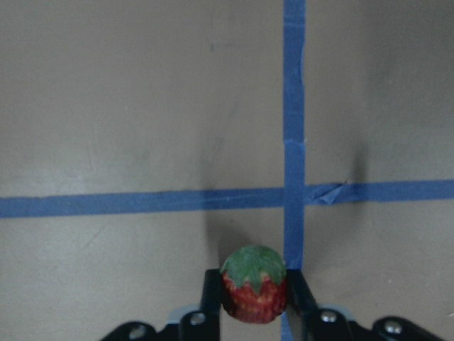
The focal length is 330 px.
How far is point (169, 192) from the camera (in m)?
0.154
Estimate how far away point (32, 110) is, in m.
0.143
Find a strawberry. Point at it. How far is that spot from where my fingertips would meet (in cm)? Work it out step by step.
Where the fingertips would meet: pixel (253, 290), depth: about 16.0 cm
Strawberry: pixel (252, 271), depth: about 13.2 cm
Forward = object depth - fingertip depth = 13.2 - 16.0 = -2.8 cm
Right of the fingertips: about -0.2 cm
Down from the fingertips: about -1.8 cm
Distance = sqrt(forward^2 + right^2 + down^2) = sqrt((-2.8)^2 + (-0.2)^2 + (-1.8)^2) = 3.3 cm
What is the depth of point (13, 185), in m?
0.149
